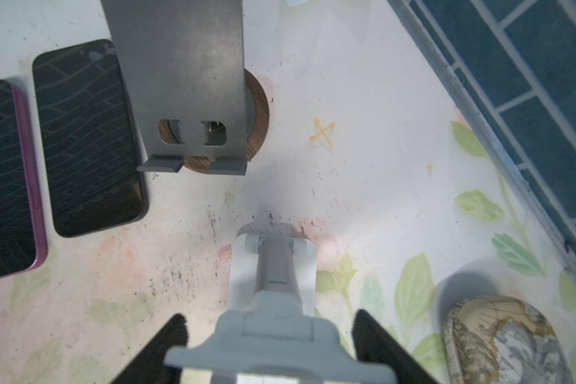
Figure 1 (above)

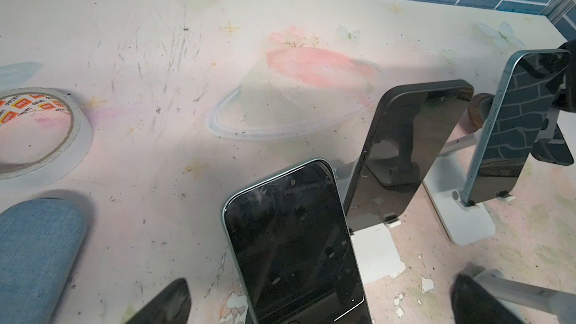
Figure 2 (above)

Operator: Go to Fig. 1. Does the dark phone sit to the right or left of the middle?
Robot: left
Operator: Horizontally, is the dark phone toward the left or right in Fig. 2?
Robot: right
